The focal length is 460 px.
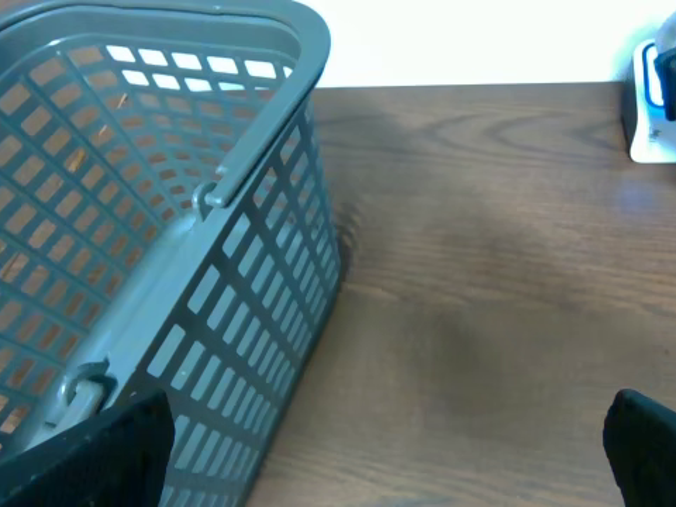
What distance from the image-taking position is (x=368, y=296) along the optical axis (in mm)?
496

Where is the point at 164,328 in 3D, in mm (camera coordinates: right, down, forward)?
(-73, 32, 203)

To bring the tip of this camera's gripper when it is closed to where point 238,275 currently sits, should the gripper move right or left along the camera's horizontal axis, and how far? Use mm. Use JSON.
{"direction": "left", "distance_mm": 68}

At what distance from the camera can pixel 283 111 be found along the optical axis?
0.252 m

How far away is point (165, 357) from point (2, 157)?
29.8 centimetres

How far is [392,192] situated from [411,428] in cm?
28.1

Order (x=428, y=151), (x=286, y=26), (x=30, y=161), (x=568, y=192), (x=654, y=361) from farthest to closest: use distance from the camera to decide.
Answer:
(x=428, y=151)
(x=568, y=192)
(x=30, y=161)
(x=654, y=361)
(x=286, y=26)

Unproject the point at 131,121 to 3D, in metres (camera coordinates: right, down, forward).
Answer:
(-0.201, -0.130, 0.471)

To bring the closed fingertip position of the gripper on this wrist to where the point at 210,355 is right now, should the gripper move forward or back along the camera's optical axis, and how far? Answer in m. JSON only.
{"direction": "forward", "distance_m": 0.182}

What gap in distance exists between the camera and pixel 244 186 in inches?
9.11

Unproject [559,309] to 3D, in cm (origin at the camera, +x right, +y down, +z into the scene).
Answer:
(22.2, 5.6, 43.6)

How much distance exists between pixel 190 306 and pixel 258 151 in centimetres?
8.8

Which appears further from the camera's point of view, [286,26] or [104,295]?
[104,295]

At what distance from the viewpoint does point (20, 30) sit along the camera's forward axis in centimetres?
38.7

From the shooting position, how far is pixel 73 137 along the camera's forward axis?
45.1 centimetres

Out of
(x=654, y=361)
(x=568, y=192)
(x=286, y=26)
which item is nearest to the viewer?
(x=286, y=26)

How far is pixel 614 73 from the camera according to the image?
0.571 m

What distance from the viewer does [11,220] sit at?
1.423 feet

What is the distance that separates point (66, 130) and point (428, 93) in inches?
17.52

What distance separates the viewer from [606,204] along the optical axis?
0.484 metres

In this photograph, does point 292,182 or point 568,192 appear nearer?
point 292,182

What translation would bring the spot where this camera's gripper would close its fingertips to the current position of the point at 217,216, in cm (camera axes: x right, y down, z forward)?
(-6.6, -5.2, 13.1)

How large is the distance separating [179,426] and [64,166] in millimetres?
300

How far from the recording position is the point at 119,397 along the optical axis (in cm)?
18.6

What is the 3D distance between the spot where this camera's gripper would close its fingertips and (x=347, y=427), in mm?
357

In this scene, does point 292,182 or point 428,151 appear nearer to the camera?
point 292,182

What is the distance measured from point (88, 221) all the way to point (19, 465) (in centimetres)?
48.5
